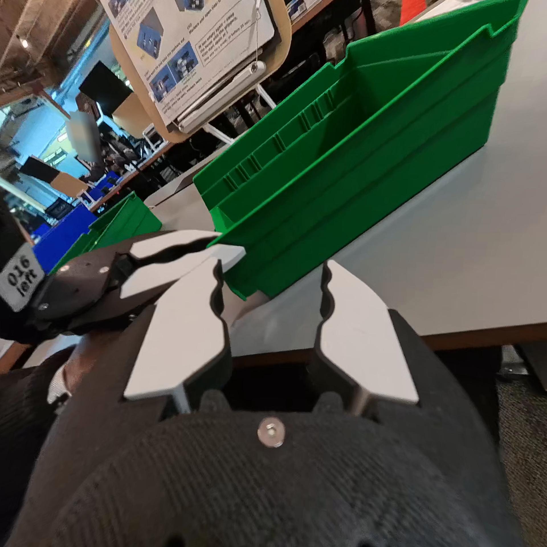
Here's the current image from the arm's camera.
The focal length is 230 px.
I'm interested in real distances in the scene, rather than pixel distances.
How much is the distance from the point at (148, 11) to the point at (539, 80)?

601 millimeters

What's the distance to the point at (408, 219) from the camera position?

221 millimeters

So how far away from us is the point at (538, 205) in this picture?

168 millimeters

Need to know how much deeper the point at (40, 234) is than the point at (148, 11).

3243 millimeters

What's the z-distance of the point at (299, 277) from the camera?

245 millimeters

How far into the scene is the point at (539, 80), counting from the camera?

233 millimeters

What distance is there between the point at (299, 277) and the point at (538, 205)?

191 millimeters

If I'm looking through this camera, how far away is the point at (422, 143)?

191 millimeters

